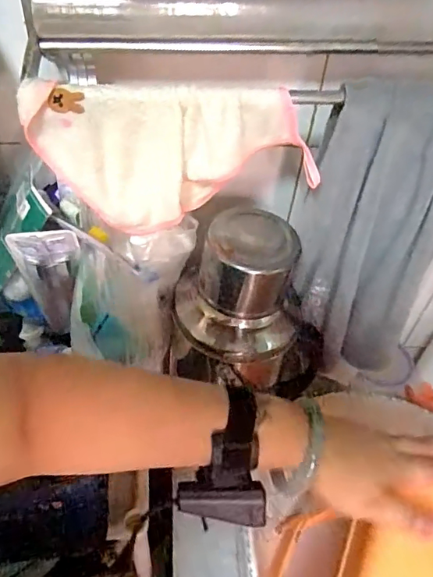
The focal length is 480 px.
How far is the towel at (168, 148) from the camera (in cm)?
43.4
